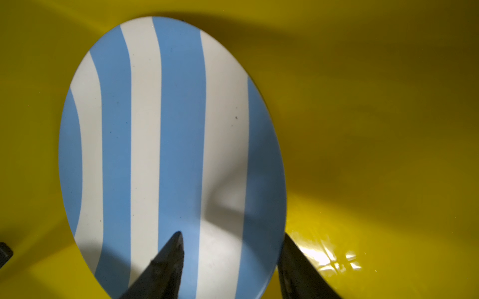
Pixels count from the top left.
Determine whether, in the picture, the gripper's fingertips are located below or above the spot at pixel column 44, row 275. above
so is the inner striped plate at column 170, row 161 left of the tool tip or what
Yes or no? yes
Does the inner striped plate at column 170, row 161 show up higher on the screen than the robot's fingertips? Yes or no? yes
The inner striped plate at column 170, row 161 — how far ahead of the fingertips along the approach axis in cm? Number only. 3.4
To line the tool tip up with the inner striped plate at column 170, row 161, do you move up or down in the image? up
